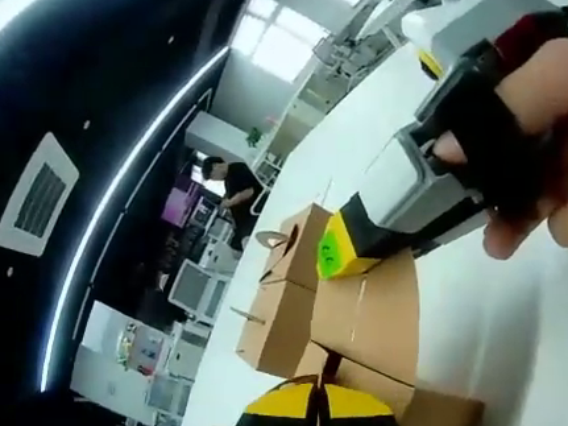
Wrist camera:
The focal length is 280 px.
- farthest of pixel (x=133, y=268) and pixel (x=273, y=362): pixel (x=133, y=268)
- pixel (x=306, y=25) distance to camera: 413 cm
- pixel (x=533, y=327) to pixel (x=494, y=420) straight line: 6 cm
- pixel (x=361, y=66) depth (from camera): 410 cm
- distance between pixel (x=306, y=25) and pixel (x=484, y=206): 524 cm
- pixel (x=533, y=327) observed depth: 10 cm
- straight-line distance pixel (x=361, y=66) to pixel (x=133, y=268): 537 cm
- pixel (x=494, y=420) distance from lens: 9 cm
